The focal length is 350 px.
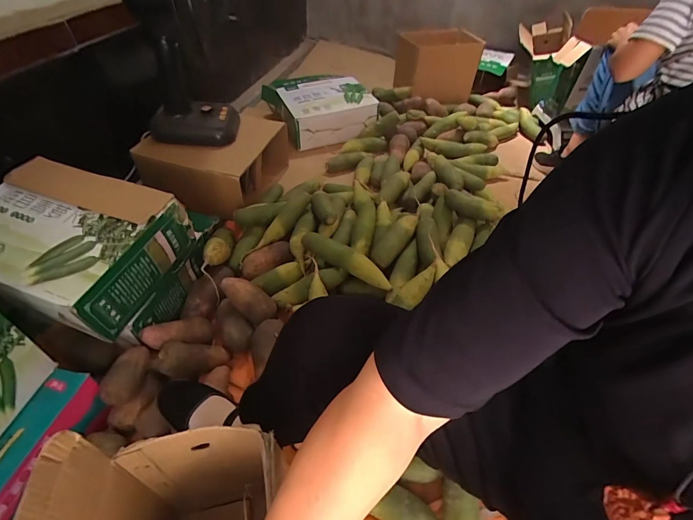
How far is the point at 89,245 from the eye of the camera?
0.64 meters

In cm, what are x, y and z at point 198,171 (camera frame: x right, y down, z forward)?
(-42.7, -25.6, 102.6)

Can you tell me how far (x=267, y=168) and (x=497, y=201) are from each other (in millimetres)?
827

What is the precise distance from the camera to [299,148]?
4.818ft

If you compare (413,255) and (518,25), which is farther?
(518,25)

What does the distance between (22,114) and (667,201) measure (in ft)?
4.71

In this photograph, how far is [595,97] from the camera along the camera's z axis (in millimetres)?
1229

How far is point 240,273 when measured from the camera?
921 millimetres

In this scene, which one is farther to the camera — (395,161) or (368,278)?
(395,161)

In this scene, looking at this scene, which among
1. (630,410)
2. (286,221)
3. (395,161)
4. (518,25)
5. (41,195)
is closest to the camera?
(630,410)

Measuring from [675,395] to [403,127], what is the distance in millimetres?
1484

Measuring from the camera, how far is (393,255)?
0.91 m

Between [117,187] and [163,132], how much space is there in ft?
1.30

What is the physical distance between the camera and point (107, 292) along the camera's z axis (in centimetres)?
62.6

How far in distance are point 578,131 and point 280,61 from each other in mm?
1513

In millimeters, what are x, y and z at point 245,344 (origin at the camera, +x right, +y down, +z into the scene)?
(-229, 192, 805)

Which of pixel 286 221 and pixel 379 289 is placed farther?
pixel 286 221

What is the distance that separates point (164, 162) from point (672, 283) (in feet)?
3.69

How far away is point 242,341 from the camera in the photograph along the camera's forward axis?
0.80 meters

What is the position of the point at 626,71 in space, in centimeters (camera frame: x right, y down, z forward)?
(76.5, -51.5, 96.7)

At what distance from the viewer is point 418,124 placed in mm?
1582

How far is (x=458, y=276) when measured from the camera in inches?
9.33

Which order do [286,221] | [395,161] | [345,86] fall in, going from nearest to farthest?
[286,221]
[395,161]
[345,86]
